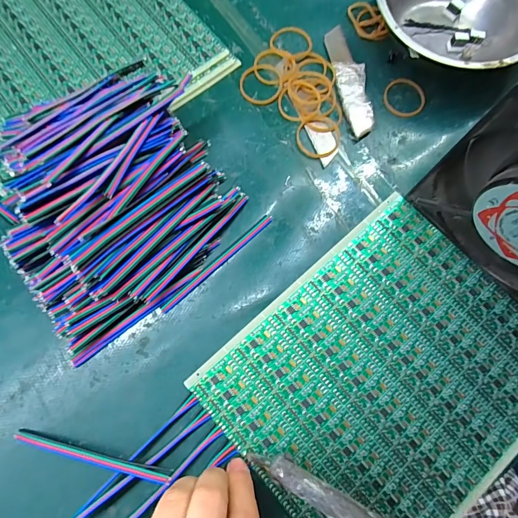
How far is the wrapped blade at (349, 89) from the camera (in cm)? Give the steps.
Opposite edges: (336, 26), (367, 134)
Actual size: about 8.7 cm
Size in the image = sqrt((367 - 336)^2 + (134 - 26)^2) = 112 px
Focal length: about 350 px
Depth = focal length * actual size / size in the image = 350 * 8.7 / 112 = 27.2 cm
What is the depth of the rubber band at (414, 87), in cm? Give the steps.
Opposite edges: (383, 98), (425, 98)
Actual size: about 3.3 cm
Size in the image = 425 - 383 = 42 px
Depth = focal length * actual size / size in the image = 350 * 3.3 / 42 = 27.5 cm
